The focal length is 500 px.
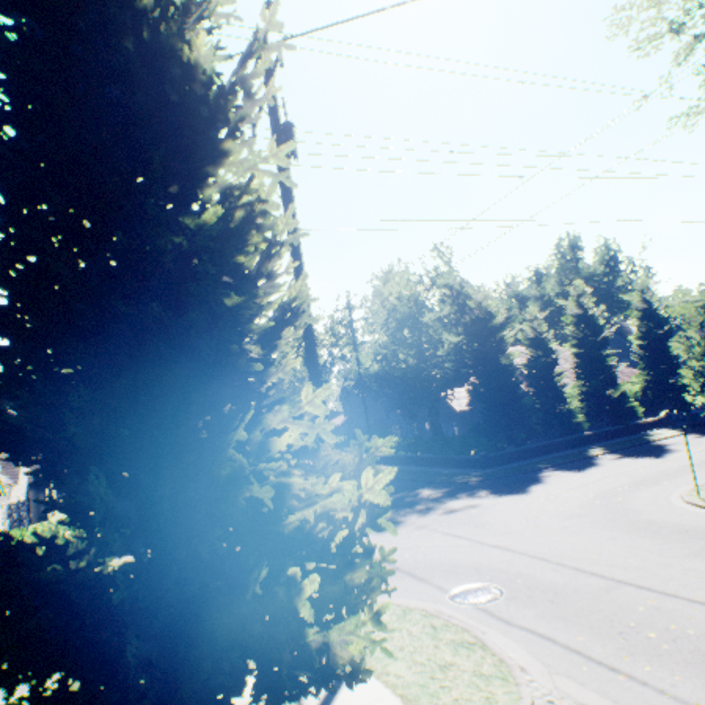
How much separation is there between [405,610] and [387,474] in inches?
244

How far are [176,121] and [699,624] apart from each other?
10306 millimetres

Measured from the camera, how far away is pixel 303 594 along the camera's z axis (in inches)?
156

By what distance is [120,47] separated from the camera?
518cm

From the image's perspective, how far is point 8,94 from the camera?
17.9 feet

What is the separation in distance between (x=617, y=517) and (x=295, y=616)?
1268cm

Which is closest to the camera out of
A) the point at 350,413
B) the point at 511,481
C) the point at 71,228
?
the point at 71,228

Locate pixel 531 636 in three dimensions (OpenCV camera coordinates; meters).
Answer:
(2.96, 4.71, 8.13)

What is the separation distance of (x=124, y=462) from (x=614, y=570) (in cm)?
1009

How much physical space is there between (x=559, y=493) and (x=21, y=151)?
18.9 meters

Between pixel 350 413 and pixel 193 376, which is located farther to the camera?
pixel 350 413

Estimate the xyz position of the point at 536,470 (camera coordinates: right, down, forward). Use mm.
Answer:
(9174, 5929, 24822)

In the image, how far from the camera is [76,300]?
437 cm

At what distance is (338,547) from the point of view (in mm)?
4889

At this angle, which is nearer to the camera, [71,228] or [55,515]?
[71,228]

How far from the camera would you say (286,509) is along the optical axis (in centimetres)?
538

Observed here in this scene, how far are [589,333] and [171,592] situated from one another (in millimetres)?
34337

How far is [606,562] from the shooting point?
10.9 metres

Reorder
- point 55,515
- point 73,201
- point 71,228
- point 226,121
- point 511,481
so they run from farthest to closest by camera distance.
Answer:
1. point 55,515
2. point 511,481
3. point 226,121
4. point 73,201
5. point 71,228

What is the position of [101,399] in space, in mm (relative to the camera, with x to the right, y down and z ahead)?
(-2340, 450, 4683)

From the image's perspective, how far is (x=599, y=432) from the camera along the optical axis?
103ft

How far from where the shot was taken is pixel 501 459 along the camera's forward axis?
28.3 metres

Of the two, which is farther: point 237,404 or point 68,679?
point 237,404
